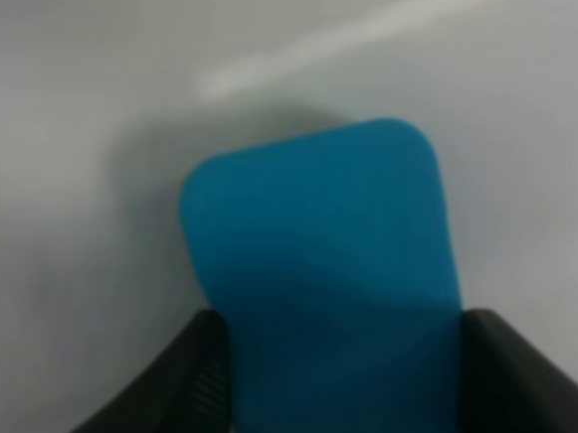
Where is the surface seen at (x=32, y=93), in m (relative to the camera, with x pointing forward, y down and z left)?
(0.125, -0.025, 0.052)

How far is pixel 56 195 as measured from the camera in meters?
0.126

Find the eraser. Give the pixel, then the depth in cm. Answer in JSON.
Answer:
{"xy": [320, 275], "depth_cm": 11.0}

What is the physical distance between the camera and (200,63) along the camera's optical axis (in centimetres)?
12.4

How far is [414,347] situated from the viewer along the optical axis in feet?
0.361

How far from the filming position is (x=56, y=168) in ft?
0.413

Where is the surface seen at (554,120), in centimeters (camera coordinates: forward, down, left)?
(12.5, -2.0, -5.4)

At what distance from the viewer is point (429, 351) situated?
0.110 meters

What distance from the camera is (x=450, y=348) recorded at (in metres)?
0.110

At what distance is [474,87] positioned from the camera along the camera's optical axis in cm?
12.4

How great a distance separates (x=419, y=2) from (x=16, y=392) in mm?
116

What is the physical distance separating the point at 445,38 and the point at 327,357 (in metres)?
0.068

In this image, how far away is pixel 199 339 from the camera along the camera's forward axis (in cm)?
10.2

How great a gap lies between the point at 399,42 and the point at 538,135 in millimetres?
34
